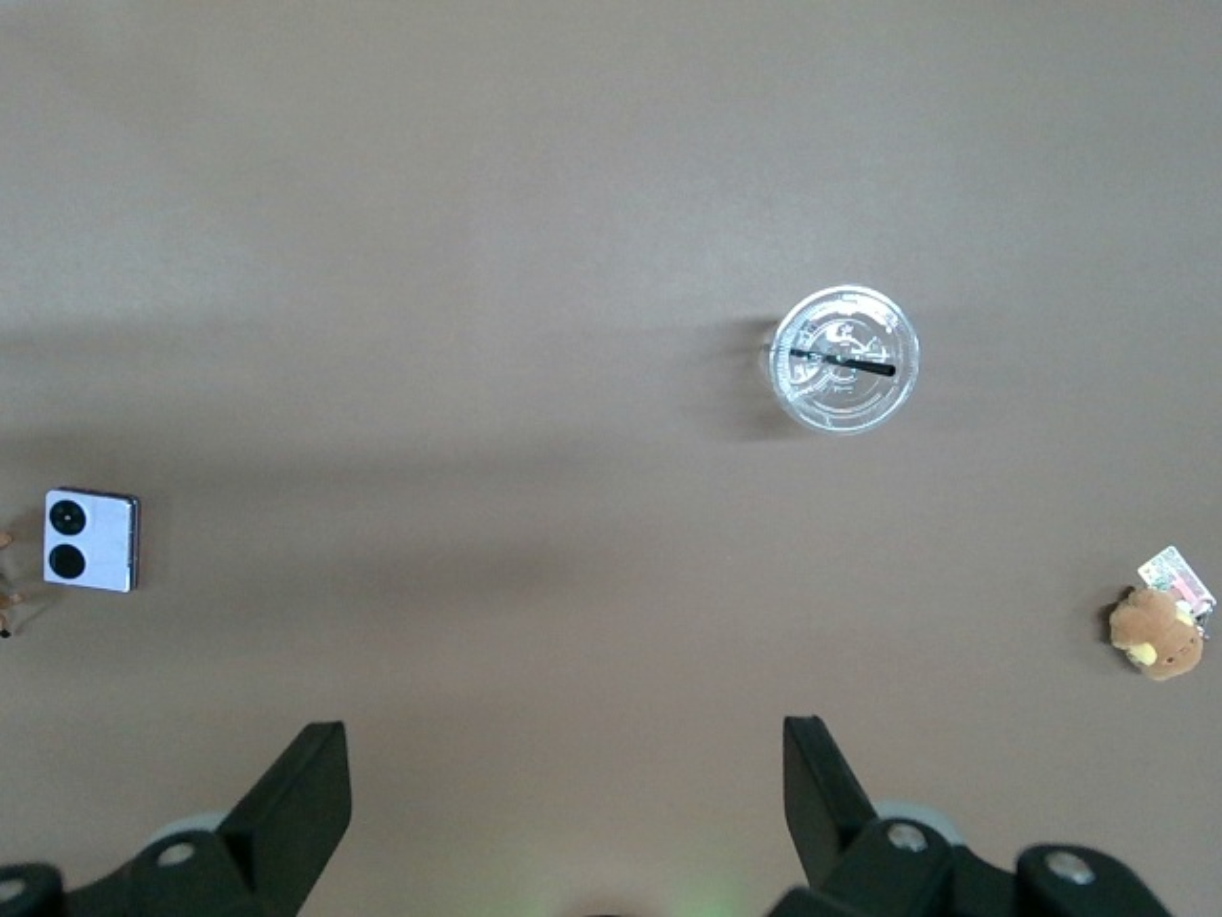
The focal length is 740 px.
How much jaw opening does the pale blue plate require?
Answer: This photo doesn't show any pale blue plate.
